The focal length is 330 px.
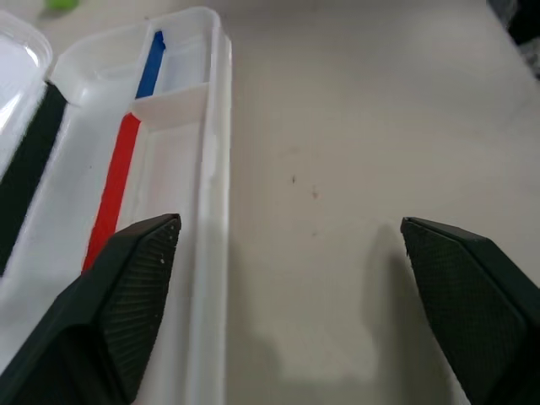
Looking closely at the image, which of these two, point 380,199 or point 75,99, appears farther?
point 75,99

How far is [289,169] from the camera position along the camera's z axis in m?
0.128

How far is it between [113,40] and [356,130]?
145mm

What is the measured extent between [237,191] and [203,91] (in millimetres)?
46

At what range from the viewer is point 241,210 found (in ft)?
0.397

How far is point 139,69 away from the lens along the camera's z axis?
0.160m

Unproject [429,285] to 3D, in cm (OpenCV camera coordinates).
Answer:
(4.2, 2.2, 8.7)

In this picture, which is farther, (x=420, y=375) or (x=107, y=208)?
(x=107, y=208)

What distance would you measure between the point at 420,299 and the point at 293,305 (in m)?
0.038

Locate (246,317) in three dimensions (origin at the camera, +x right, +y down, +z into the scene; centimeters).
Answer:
(-0.7, 3.5, 10.2)

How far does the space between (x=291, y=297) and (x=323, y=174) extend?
47 millimetres

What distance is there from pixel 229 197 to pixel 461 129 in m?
0.091

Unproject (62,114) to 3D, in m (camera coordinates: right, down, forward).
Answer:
(-0.103, -0.044, 0.164)

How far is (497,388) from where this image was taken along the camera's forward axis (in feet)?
0.206

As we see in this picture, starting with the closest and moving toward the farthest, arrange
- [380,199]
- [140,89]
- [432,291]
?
1. [432,291]
2. [380,199]
3. [140,89]

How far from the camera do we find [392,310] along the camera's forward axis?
96 mm

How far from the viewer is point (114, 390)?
0.064 m

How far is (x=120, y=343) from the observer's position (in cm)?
6.2

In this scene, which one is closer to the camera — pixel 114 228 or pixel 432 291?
pixel 432 291

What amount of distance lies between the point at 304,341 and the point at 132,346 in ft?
0.161

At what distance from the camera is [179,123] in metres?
0.148

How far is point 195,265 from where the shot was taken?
103 millimetres

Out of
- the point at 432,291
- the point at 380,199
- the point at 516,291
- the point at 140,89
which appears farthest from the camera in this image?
the point at 140,89
